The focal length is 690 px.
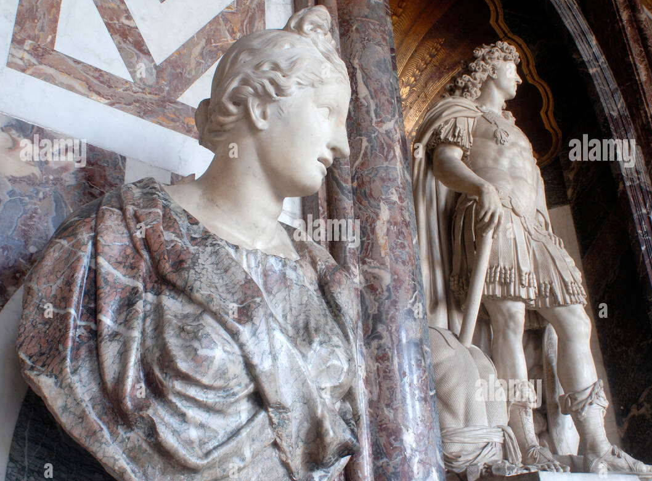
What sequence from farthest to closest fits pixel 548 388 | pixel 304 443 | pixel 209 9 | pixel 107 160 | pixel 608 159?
1. pixel 608 159
2. pixel 548 388
3. pixel 209 9
4. pixel 107 160
5. pixel 304 443

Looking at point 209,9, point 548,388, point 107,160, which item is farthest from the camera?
point 548,388

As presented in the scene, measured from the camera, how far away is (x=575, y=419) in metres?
3.65

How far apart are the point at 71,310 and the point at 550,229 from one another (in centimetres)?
364

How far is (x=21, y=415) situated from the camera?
5.63 feet

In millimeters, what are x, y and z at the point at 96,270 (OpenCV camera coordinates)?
(-505, 67, 1525)

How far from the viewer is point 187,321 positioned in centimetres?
149

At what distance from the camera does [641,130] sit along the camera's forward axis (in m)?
5.42

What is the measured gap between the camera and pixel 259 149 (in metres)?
1.82

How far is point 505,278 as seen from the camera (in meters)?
3.82

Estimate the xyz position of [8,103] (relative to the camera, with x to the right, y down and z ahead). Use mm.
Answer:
(-938, -404, 2060)

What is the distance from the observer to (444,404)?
3.17m

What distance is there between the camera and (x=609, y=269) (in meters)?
5.32

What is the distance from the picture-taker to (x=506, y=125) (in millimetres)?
4380

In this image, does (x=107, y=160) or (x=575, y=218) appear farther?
(x=575, y=218)

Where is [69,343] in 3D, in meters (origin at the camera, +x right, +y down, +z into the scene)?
(-0.52, 0.21, 1.41)

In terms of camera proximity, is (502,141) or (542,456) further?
(502,141)

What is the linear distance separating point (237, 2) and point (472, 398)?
6.62 ft

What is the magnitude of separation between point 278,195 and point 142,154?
70 cm

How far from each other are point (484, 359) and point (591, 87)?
310 centimetres

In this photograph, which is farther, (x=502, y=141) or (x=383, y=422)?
(x=502, y=141)

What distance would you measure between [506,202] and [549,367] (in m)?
1.09

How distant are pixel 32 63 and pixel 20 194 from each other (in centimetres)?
47
